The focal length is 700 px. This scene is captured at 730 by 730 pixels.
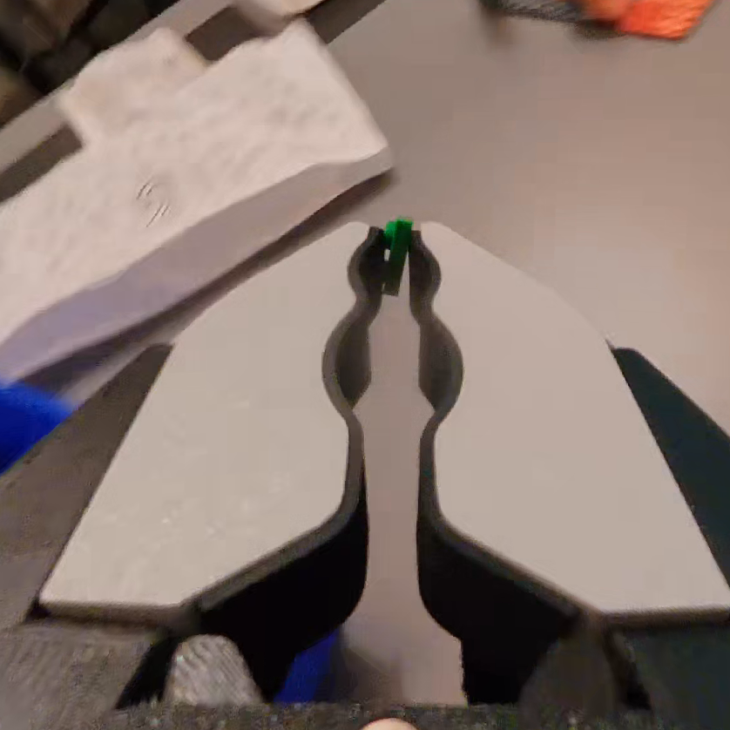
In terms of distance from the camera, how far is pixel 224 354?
0.310ft

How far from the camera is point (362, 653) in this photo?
24.1 centimetres

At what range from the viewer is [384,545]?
0.839 feet

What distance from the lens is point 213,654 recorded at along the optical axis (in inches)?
2.48

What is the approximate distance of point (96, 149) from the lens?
0.454 m

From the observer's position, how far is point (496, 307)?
102 mm

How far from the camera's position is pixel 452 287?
0.106 meters

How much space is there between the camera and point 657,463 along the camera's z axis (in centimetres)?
7.8

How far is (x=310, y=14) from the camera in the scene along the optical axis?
458 mm
